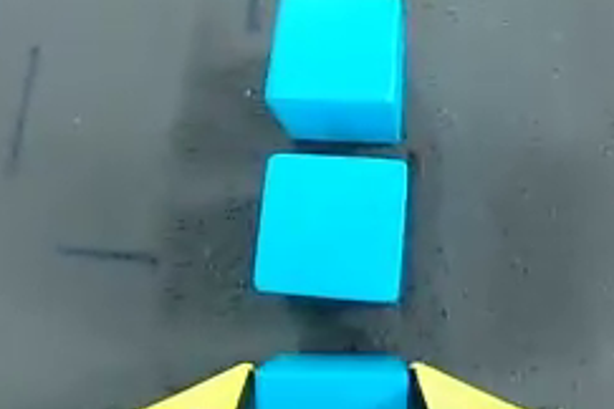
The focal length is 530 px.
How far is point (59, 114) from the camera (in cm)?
16.1
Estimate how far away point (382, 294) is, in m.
0.105
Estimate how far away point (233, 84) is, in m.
0.155
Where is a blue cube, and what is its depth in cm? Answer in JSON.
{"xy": [337, 77], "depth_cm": 11.8}
